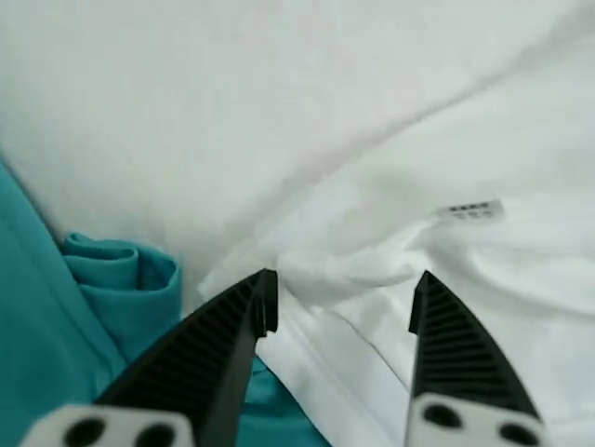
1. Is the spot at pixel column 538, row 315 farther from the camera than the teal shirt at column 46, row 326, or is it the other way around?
The spot at pixel column 538, row 315
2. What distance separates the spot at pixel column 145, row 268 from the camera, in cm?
14.1 cm
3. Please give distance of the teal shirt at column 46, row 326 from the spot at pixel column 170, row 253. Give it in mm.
42 mm
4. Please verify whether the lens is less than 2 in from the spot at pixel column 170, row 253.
No
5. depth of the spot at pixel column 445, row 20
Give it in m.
0.112 m
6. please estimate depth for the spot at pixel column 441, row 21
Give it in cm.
11.2 cm
